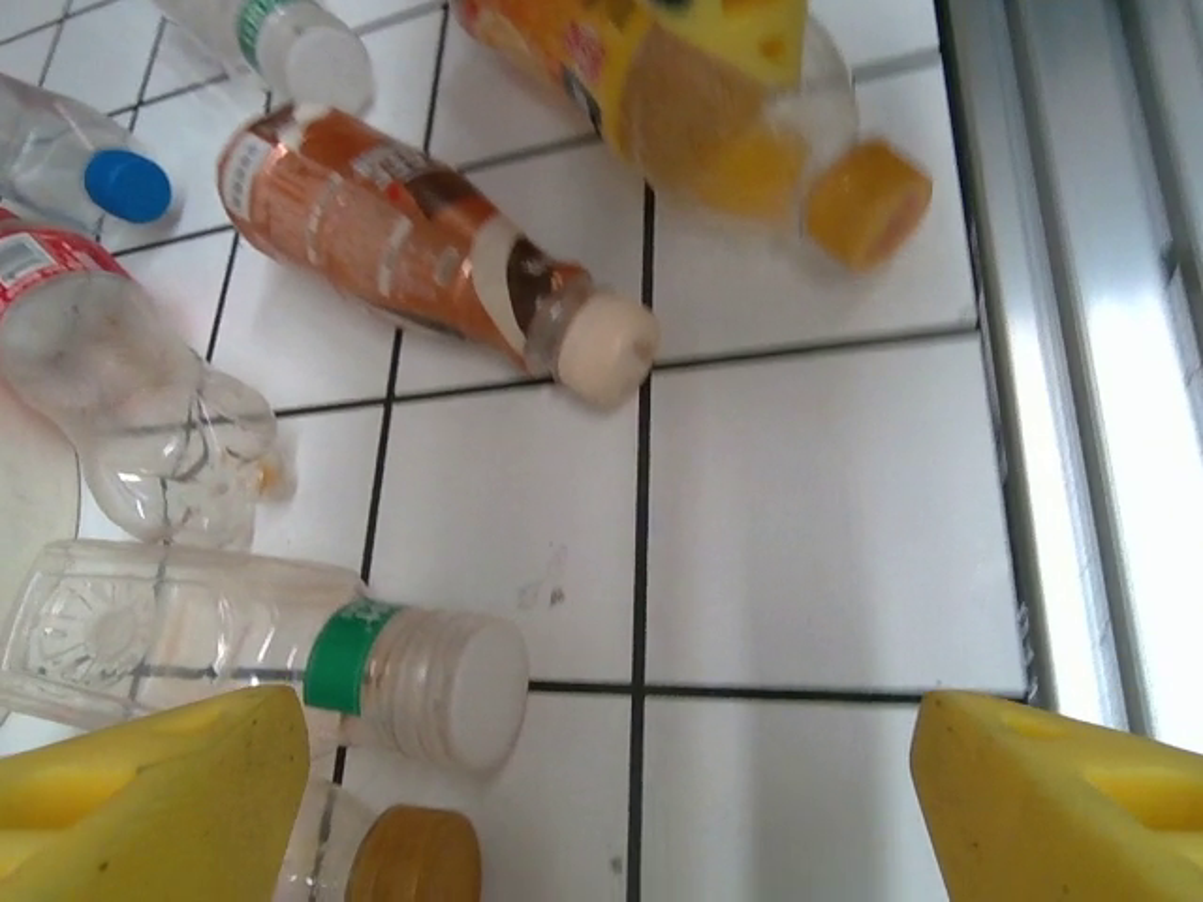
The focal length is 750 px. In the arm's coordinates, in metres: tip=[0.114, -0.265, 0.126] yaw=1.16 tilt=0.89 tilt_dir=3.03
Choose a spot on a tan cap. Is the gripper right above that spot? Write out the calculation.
Tan cap: pixel (410, 861)
Spot straight below the gripper: (756, 739)
Offset right in the picture ≈ -0.080 m
Offset up in the picture ≈ -0.028 m
Picture right, in the arm's axes = (cos(yaw), sin(yaw)) = (cos(1.16), sin(1.16)) = (0.399, 0.917)
Picture up, in the arm's axes = (-sin(yaw), cos(yaw)) = (-0.917, 0.399)
Move = offset right × picture right + offset up × picture up = -0.080 × (0.399, 0.917) + (-0.028) × (-0.917, 0.399) = (-0.006, -0.085) m
New position = tip + move = (0.114, -0.265) + (-0.006, -0.085) = (0.108, -0.350) m
Distance to move = √((-0.006)² + (-0.085)²) = 0.085 m
Lined up (within 0.02 m)? 0.085 ≥ 0.02, so no
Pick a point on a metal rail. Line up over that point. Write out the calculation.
Metal rail: pixel (1091, 376)
Spot straight below the gripper: (756, 739)
Offset right in the picture ≈ 0.095 m
Offset up in the picture ≈ 0.088 m
Picture right, in the arm's axes = (cos(yaw), sin(yaw)) = (cos(1.16), sin(1.16)) = (0.399, 0.917)
Picture up, in the arm's axes = (-sin(yaw), cos(yaw)) = (-0.917, 0.399)
Move = offset right × picture right + offset up × picture up = 0.095 × (0.399, 0.917) + 0.088 × (-0.917, 0.399) = (-0.043, 0.122) m
New position = tip + move = (0.114, -0.265) + (-0.043, 0.122) = (0.071, -0.143) m
Distance to move = √((-0.043)² + 0.122²) = 0.129 m
Lined up already (within 0.02 m)? 0.129 ≥ 0.02, so no
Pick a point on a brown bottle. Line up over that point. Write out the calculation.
Brown bottle: pixel (433, 245)
Spot straight below the gripper: (756, 739)
Offset right in the picture ≈ -0.080 m
Offset up in the picture ≈ 0.142 m
Picture right, in the arm's axes = (cos(yaw), sin(yaw)) = (cos(1.16), sin(1.16)) = (0.399, 0.917)
Picture up, in the arm's axes = (-sin(yaw), cos(yaw)) = (-0.917, 0.399)
Move = offset right × picture right + offset up × picture up = -0.080 × (0.399, 0.917) + 0.142 × (-0.917, 0.399) = (-0.162, -0.017) m
New position = tip + move = (0.114, -0.265) + (-0.162, -0.017) = (-0.048, -0.282) m
Distance to move = √((-0.162)² + (-0.017)²) = 0.163 m
Lined up already (within 0.02 m)? 0.163 ≥ 0.02, so no
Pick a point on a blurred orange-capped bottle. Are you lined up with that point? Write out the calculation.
Blurred orange-capped bottle: pixel (734, 113)
Spot straight below the gripper: (756, 739)
Offset right in the picture ≈ 0.015 m, after correcting for the viewing angle (in raw pixels, the point is left of the landing spot)
Offset up in the picture ≈ 0.159 m
Picture right, in the arm's axes = (cos(yaw), sin(yaw)) = (cos(1.16), sin(1.16)) = (0.399, 0.917)
Picture up, in the arm's axes = (-sin(yaw), cos(yaw)) = (-0.917, 0.399)
Move = offset right × picture right + offset up × picture up = 0.015 × (0.399, 0.917) + 0.159 × (-0.917, 0.399) = (-0.140, 0.077) m
New position = tip + move = (0.114, -0.265) + (-0.140, 0.077) = (-0.026, -0.188) m
Distance to move = √((-0.140)² + 0.077²) = 0.160 m
Lined up (within 0.02 m)? 0.160 ≥ 0.02, so no
